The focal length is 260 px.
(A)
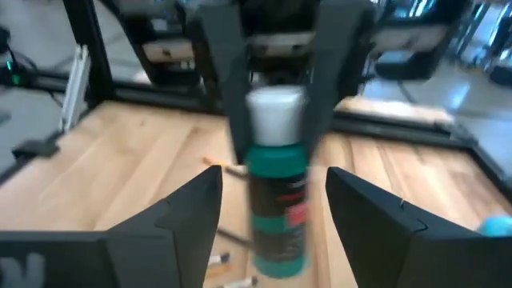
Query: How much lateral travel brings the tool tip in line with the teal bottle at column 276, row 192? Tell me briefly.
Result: Looks like 1 mm left.
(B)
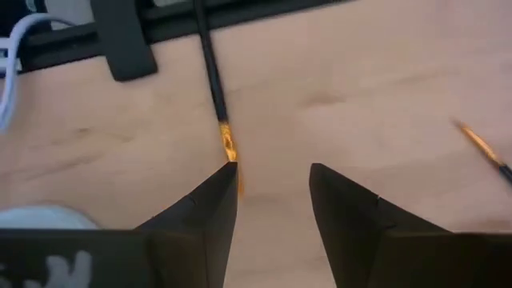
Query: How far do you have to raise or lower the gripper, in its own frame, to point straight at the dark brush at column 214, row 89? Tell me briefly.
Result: Offset is 33 mm up.
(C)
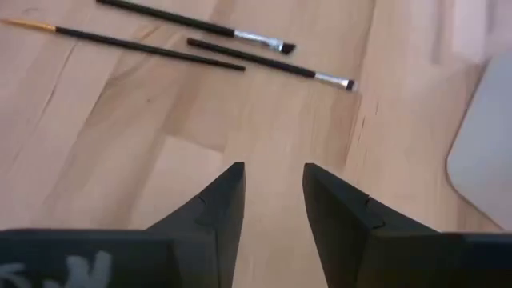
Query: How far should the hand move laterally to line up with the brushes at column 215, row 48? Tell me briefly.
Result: Just about 40 mm left.
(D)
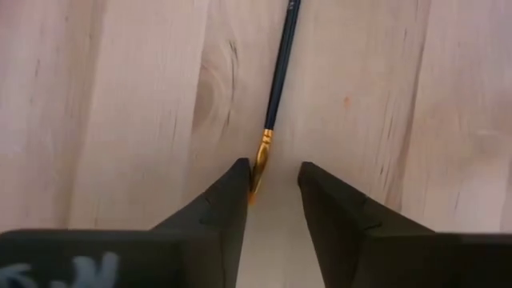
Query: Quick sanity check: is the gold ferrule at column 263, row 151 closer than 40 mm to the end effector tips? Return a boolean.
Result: true
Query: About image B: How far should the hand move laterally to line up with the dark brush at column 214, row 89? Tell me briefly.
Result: Roughly 34 mm left.
